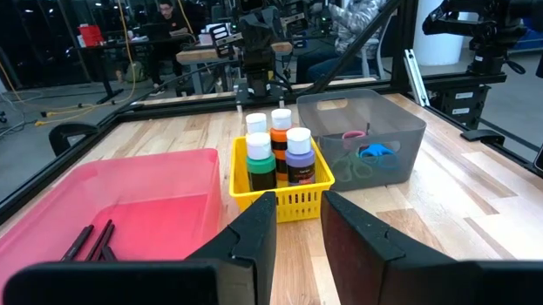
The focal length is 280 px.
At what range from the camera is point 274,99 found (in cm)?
71.9

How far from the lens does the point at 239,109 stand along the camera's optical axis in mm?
715

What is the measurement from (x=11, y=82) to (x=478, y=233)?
6.279m

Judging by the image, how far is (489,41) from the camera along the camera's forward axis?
0.681 meters

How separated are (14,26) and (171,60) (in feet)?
9.004

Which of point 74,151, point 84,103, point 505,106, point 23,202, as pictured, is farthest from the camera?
point 84,103

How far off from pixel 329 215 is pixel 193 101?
750 mm

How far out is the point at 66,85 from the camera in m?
4.835

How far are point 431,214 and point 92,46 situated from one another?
13.941ft

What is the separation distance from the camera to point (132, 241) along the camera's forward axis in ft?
1.084

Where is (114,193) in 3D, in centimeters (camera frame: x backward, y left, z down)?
(-39.4, 21.9, 5.8)

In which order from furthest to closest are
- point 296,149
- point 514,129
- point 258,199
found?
point 514,129
point 296,149
point 258,199

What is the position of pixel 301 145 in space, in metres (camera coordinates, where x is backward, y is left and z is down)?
(-0.309, -0.032, -0.008)

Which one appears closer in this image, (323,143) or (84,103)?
(323,143)

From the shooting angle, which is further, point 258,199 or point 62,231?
point 62,231

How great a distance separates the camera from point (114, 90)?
13.490 ft

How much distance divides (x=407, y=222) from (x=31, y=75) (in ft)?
19.835

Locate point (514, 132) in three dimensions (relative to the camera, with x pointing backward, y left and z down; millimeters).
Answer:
(-2244, -1983, -160)

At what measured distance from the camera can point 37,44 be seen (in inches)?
174.33

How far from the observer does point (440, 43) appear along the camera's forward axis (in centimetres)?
377.8

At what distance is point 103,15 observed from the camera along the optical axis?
12.839ft

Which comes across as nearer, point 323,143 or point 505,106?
point 323,143

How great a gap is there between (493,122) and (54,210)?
3.097 meters
